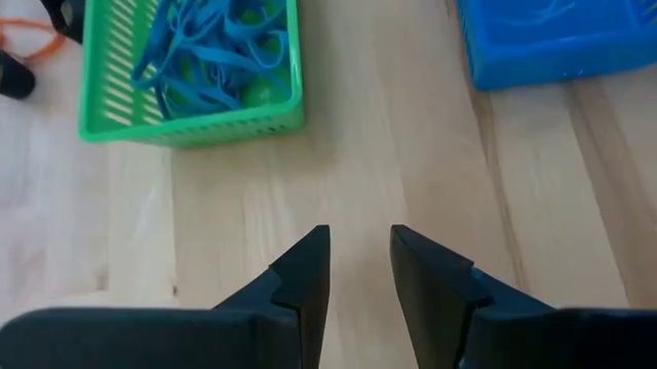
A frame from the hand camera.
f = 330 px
Operator: For someone facing the lens head-on, which arm, left or right, could reach the blue basket near (562,51) without crossing their body?
Robot: left
Operator: Should someone behind the camera, looking the same way, grab the green basket near (119,112) with their right or left hand if they want to reach across their body?
Robot: right
